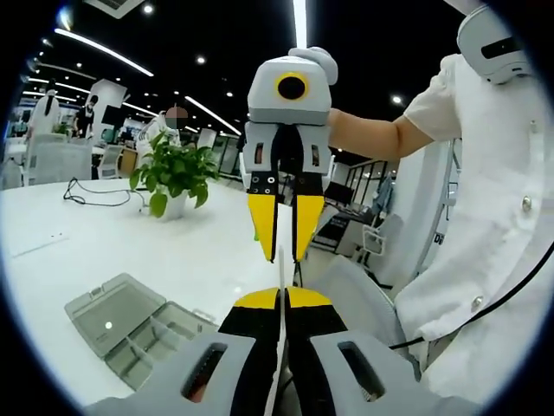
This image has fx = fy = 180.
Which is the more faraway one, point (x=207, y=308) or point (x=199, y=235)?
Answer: point (x=199, y=235)
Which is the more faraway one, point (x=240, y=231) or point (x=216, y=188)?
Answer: point (x=216, y=188)
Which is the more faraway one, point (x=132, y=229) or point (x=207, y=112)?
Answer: point (x=207, y=112)
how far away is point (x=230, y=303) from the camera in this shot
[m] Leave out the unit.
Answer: 0.320
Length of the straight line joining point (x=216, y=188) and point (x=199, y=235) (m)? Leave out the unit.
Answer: 1.093
